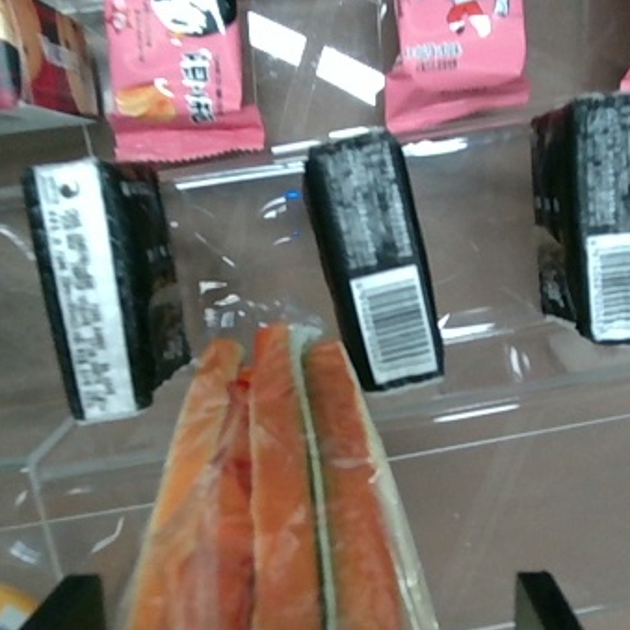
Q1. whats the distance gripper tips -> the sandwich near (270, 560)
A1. 23 millimeters

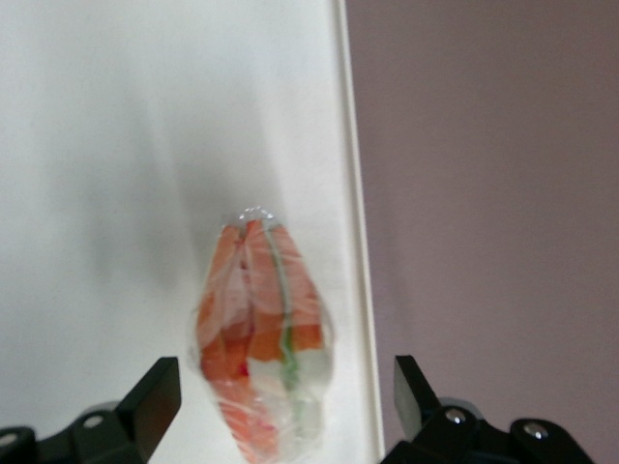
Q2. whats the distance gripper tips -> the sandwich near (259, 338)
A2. 16 millimeters

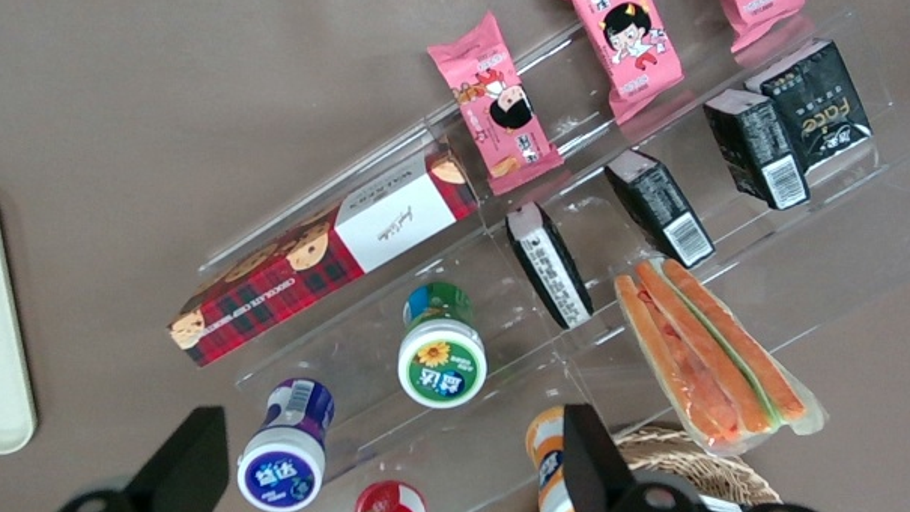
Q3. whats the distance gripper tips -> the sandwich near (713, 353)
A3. 217 millimeters

